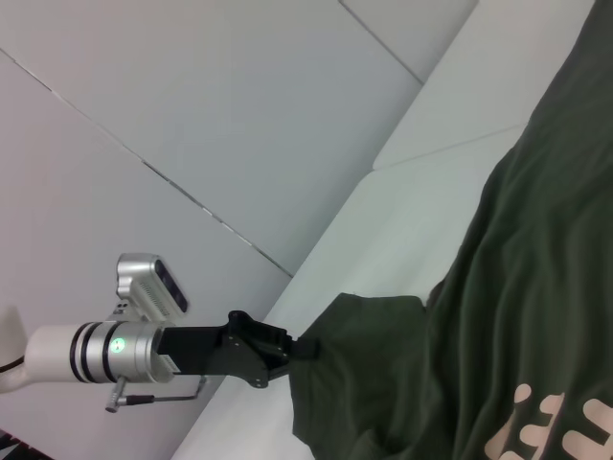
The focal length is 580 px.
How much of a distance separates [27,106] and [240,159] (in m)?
0.313

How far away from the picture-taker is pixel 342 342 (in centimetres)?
55.0

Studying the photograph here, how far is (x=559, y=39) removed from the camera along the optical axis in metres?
0.675

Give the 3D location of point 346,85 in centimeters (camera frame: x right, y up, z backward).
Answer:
(5.9, 25.1, -99.5)

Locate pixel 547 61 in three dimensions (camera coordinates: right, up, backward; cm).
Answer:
(26.8, 19.5, -66.8)

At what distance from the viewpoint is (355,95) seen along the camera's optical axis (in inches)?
39.46

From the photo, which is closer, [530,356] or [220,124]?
[530,356]

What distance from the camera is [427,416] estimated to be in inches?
16.23

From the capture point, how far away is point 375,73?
1.013 metres

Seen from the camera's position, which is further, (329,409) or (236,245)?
(236,245)

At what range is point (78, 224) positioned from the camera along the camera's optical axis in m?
0.857

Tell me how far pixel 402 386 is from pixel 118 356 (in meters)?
0.262

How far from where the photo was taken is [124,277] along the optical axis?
57.2 centimetres

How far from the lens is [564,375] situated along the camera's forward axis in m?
0.346

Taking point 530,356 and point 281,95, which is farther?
point 281,95

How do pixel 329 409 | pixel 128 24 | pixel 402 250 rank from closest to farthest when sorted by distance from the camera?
pixel 329 409 < pixel 402 250 < pixel 128 24

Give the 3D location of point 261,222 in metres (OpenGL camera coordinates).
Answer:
(-0.084, 0.016, -0.959)

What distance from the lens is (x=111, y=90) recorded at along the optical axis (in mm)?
863

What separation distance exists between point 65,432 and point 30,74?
51.5 centimetres

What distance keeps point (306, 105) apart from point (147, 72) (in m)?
0.259

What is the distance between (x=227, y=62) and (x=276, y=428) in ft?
1.871

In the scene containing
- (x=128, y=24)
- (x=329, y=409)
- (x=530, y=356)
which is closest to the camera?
(x=530, y=356)

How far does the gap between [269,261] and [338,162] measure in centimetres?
20.8
